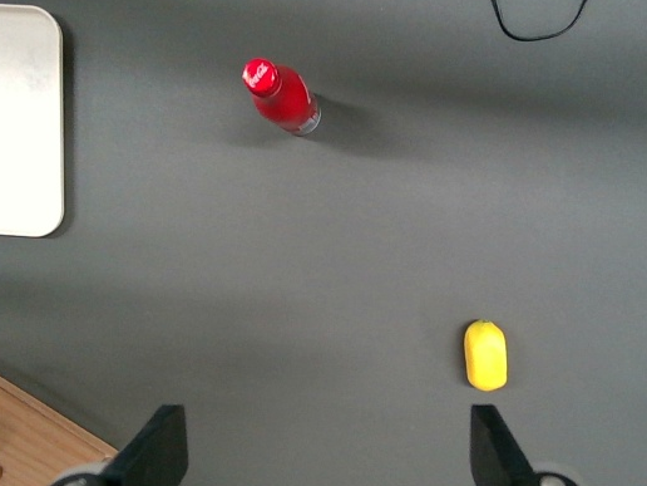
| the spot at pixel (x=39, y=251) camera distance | 612 millimetres |
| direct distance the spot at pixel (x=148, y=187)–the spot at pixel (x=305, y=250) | 195 millimetres |
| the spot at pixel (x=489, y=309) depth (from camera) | 575 millimetres |
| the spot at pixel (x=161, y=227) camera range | 595 millimetres |
